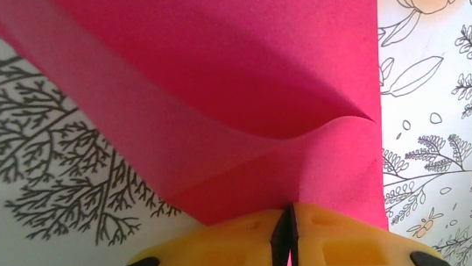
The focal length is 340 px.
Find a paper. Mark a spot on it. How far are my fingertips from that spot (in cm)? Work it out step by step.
Where the fingertips would meet: pixel (282, 217), depth: about 9.4 cm
Paper: pixel (214, 25), depth: about 6.4 cm
Forward = object depth - fingertip depth = 6.4 - 9.4 = -3.0 cm
Right of the fingertips: about -1.3 cm
Down from the fingertips: about -4.7 cm
Straight-line distance = sqrt(forward^2 + right^2 + down^2) = sqrt((-3.0)^2 + (-1.3)^2 + (-4.7)^2) = 5.7 cm
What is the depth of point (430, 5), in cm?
8.9
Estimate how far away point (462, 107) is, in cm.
11.3
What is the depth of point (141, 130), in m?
0.06
